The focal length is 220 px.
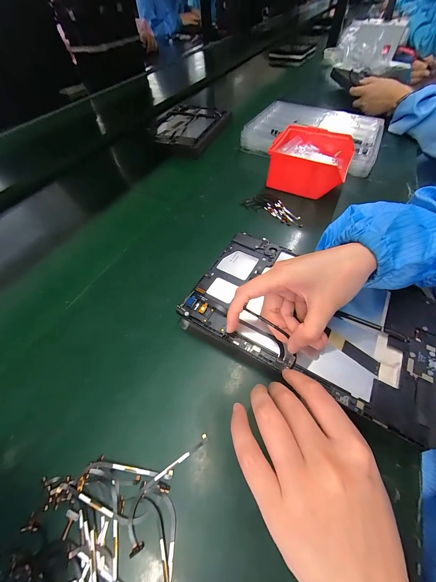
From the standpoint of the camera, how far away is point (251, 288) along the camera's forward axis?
201 millimetres

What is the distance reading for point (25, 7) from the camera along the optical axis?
2.281 feet

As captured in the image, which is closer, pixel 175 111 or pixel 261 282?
pixel 261 282

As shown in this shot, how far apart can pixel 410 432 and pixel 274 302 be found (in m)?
0.148

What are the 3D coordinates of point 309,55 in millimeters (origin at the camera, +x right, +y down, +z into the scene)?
(418, -1070, 992)

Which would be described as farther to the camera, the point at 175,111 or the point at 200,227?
the point at 175,111

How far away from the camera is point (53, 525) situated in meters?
0.169

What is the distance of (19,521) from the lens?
0.172 meters

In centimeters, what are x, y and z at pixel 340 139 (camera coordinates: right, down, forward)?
(22.4, -27.7, 39.9)

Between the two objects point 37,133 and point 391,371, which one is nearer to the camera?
point 391,371

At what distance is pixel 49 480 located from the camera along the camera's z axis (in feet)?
0.607

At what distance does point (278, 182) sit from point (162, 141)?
30.4cm

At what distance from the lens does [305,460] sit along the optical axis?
12.4cm

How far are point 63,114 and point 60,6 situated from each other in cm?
39.6

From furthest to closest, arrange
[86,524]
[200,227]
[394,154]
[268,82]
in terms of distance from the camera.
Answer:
1. [268,82]
2. [394,154]
3. [200,227]
4. [86,524]

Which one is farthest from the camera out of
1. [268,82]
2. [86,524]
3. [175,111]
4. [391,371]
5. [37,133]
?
[268,82]

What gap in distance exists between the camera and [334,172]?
1.124 ft

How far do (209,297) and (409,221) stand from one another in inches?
7.99

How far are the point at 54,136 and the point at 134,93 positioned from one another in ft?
1.024

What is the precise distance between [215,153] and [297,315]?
17.89 inches

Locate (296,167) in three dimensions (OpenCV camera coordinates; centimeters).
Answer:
(13.1, -20.6, 36.4)

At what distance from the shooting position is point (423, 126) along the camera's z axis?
1.590ft

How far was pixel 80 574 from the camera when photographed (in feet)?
0.505
